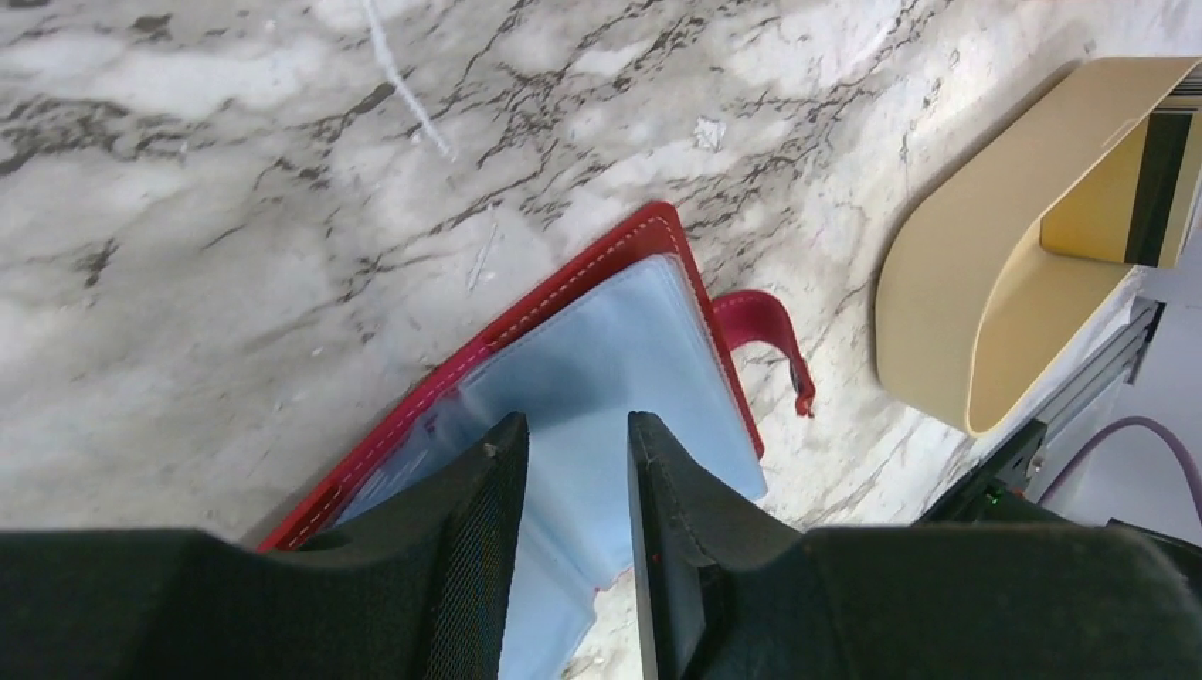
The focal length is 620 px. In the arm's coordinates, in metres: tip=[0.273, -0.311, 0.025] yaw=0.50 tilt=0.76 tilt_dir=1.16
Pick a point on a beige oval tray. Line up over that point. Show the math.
Beige oval tray: at (957, 301)
Spot straight below the gripper: (563, 414)
Offset right in the image ≈ 0.142 m
Offset up in the image ≈ 0.006 m
Image right, in the arm's axes = (cos(yaw), sin(yaw)) = (cos(0.50), sin(0.50)) = (0.878, 0.479)
Image up, in the arm's axes = (-sin(yaw), cos(yaw)) = (-0.479, 0.878)
Move = offset right × image right + offset up × image up = 0.142 × (0.878, 0.479) + 0.006 × (-0.479, 0.878) = (0.122, 0.073) m
New position = tip + move = (0.273, -0.311) + (0.122, 0.073) = (0.395, -0.238) m
Length of the move = √(0.122² + 0.073²) = 0.142 m
Lined up before the move (within 0.02 m)? 0.142 ≥ 0.02, so no
